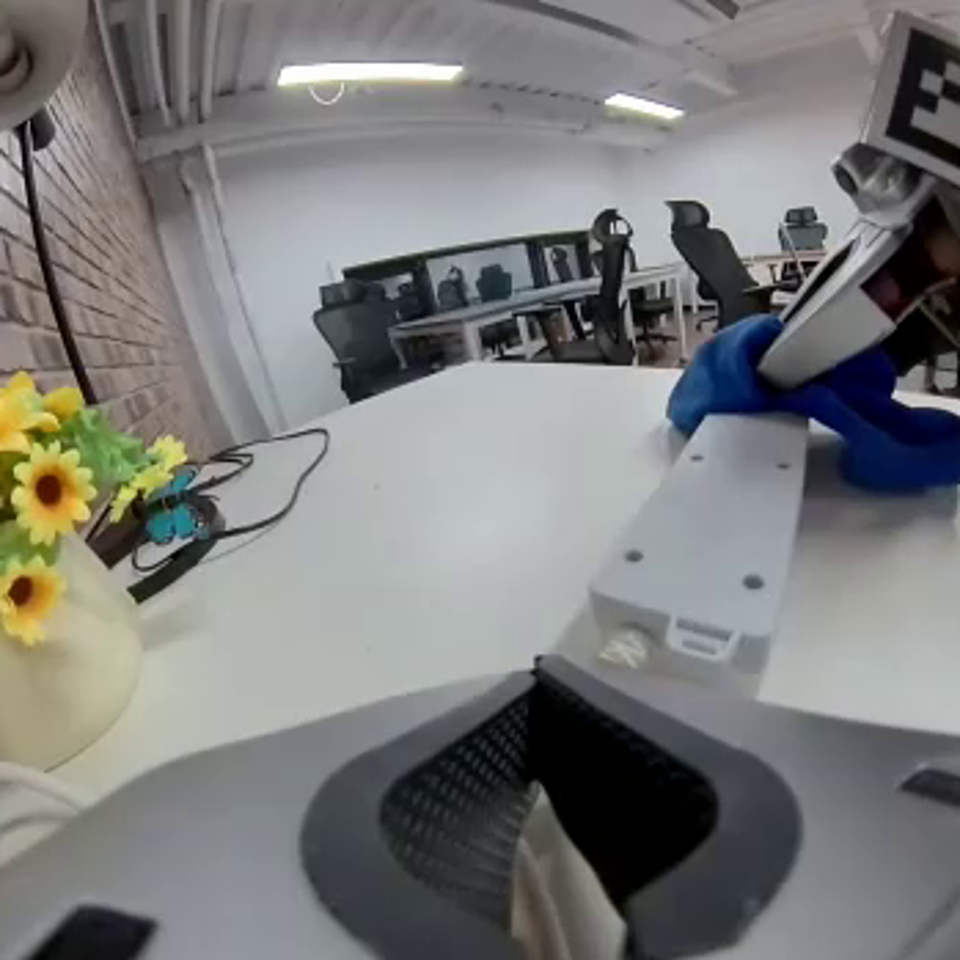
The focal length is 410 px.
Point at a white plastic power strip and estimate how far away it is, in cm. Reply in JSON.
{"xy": [694, 581], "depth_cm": 12.3}
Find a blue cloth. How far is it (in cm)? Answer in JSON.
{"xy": [900, 449], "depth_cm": 16.6}
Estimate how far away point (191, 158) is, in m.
2.09
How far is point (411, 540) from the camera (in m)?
0.23
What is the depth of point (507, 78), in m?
3.02
